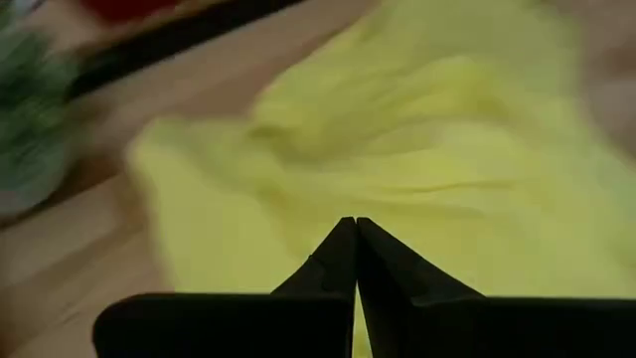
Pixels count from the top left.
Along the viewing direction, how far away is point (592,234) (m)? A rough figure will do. 0.25m, roughly.
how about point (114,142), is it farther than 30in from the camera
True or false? false
